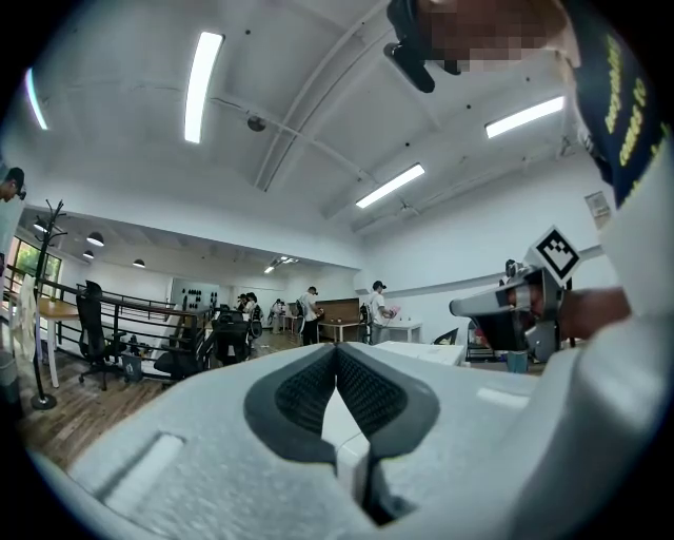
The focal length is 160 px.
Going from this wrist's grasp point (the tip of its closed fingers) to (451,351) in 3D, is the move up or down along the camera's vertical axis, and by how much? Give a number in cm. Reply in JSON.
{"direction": "down", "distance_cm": 15.3}

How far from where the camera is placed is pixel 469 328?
2199 mm

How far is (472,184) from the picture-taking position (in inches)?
87.76

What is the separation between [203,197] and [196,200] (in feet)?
0.462

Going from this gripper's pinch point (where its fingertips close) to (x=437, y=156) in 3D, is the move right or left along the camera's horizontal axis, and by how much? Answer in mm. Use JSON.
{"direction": "right", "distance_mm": 1669}

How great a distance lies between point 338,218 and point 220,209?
2.665m

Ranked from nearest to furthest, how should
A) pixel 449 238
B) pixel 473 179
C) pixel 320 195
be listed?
1. pixel 473 179
2. pixel 449 238
3. pixel 320 195

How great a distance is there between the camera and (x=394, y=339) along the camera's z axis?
3.385 m

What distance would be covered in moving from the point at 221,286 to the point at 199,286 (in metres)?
0.762

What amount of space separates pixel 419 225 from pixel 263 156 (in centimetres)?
340.6

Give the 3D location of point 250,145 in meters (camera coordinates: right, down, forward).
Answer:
(-1.397, -1.956, 2.001)

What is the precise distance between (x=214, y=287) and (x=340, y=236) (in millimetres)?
4554

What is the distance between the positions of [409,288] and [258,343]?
459.1cm

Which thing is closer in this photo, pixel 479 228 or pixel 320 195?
pixel 479 228

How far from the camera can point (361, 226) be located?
405.5cm

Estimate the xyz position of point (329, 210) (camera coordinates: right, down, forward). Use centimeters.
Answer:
(-18.7, -134.2, 367.7)

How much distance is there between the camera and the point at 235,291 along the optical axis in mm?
4890

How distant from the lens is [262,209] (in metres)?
2.836

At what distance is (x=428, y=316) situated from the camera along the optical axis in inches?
116.62

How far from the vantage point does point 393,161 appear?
2.345m

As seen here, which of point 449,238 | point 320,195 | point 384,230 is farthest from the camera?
point 384,230

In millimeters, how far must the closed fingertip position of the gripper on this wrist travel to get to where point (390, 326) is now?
3364

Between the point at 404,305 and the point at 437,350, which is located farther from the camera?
the point at 404,305

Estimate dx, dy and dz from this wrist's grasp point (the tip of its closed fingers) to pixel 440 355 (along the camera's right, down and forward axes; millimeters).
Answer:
(227, 149, 184)

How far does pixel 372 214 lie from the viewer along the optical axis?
12.415 ft

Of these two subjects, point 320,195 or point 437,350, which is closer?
point 437,350

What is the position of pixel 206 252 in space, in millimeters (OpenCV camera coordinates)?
(-4391, -467, 4488)
